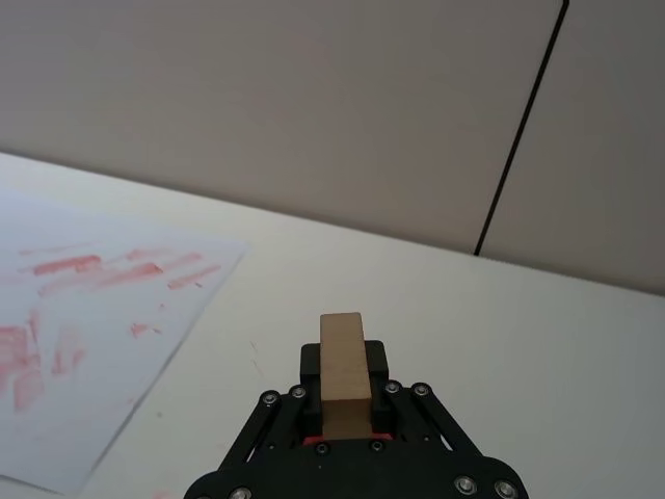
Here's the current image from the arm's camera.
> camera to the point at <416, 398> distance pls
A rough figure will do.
around 14 cm
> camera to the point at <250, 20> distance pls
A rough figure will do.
around 31 cm
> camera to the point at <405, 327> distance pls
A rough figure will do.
around 29 cm
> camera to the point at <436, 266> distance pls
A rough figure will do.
around 34 cm
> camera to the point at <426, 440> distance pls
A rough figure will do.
around 12 cm
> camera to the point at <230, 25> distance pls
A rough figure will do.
around 31 cm
